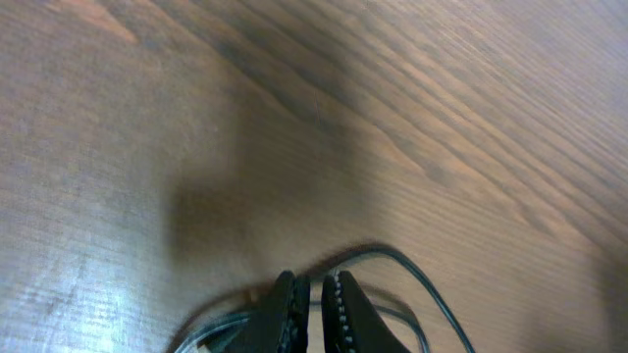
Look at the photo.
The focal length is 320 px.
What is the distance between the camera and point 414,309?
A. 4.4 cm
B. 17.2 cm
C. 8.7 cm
B. 17.2 cm
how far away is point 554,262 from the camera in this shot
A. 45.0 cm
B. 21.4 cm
B. 21.4 cm
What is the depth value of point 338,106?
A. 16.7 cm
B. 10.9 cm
A. 16.7 cm
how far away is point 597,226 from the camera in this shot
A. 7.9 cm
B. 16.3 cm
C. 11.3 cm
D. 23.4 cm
D. 23.4 cm
